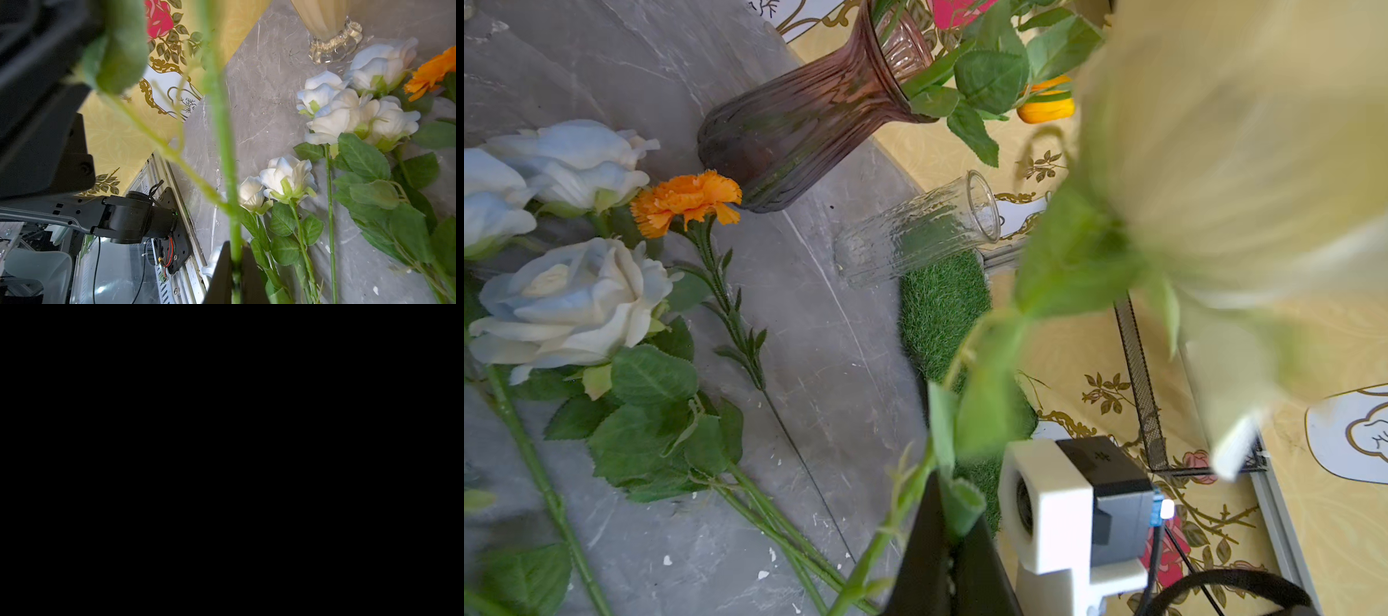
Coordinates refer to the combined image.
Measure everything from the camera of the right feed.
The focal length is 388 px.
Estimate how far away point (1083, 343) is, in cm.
79.2
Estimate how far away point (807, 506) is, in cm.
37.0
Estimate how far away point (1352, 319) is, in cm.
59.1
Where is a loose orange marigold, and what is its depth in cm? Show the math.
Position in the image: (686, 202)
Endpoints: (681, 176), (689, 221)
Size in the image = sqrt((689 - 681)^2 + (221 - 176)^2) = 46 px
True size: about 3.3 cm
Depth = focal length * true size / size in the image = 388 * 3.3 / 46 = 27.8 cm
